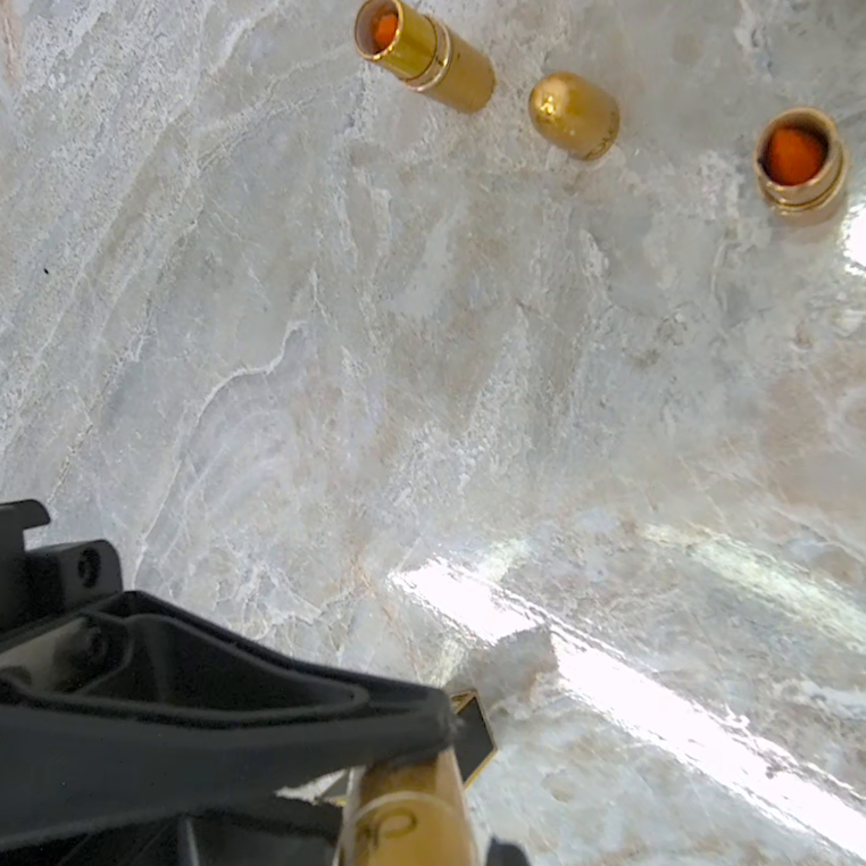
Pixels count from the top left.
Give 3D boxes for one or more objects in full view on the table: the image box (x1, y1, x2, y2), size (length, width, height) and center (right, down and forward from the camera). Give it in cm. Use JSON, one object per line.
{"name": "gold lipstick cap", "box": [528, 72, 621, 161], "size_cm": [1.6, 1.6, 3.7], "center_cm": [4.4, -8.4, 22.5]}

